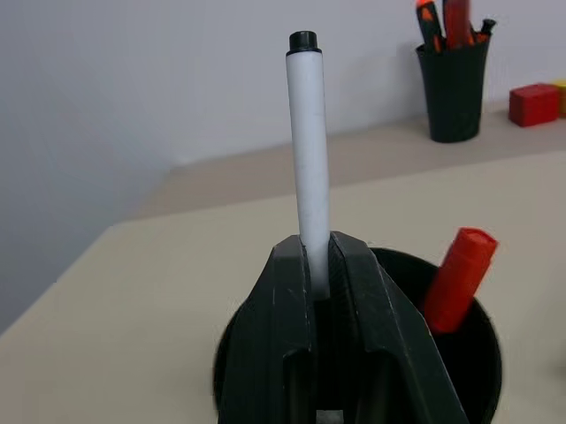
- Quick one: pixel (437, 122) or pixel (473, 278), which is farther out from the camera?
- Pixel (437, 122).
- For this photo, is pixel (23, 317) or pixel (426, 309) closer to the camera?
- Looks like pixel (426, 309).
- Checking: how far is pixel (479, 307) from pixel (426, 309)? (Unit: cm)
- roughly 1.6cm
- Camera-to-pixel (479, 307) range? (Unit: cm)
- Maybe 10.8cm.
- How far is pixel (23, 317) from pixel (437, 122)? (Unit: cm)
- Just about 54.6cm.
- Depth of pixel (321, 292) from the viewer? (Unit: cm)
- Depth: 9.7cm.
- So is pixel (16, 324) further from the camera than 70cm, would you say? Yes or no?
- no
